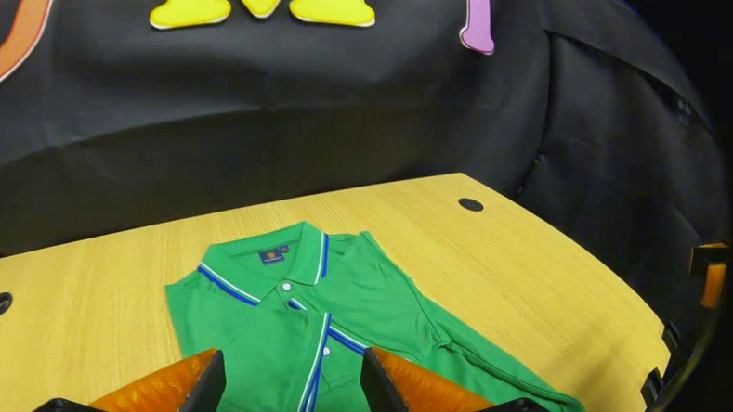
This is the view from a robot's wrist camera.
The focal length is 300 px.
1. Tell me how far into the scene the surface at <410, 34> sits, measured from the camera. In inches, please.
I'd estimate 17.8 in.
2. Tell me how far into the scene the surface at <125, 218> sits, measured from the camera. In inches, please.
I'd estimate 13.0 in.
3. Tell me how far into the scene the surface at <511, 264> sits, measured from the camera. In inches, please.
I'd estimate 15.5 in.
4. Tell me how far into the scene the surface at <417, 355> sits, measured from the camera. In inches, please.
I'd estimate 8.9 in.
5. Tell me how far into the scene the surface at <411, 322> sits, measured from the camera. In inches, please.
I'd estimate 10.3 in.
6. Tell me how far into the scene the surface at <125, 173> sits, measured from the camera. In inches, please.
I'd estimate 12.1 in.
